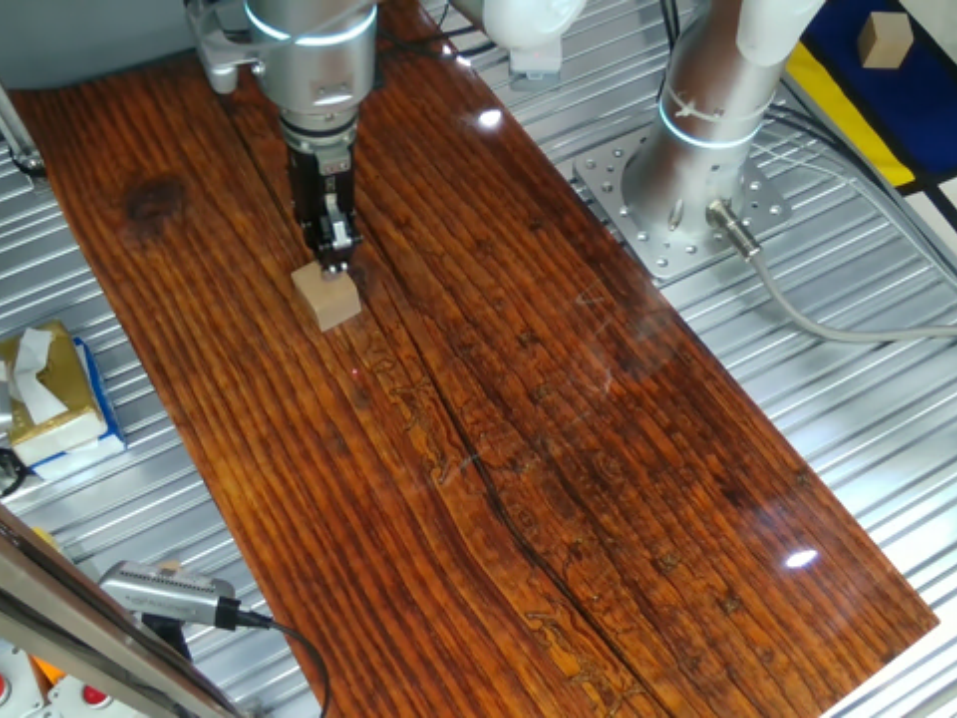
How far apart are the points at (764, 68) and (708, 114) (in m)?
0.082
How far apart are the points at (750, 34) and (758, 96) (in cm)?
10.8
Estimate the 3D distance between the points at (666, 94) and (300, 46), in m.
0.529
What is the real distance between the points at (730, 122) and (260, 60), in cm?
55.9
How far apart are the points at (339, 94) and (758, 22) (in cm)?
43.3
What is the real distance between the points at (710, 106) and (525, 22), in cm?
44.0
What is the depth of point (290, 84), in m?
0.727
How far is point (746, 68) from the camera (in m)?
0.971
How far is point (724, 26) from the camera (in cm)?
94.0
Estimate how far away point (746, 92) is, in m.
1.003
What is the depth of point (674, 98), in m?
1.059
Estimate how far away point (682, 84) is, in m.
1.034
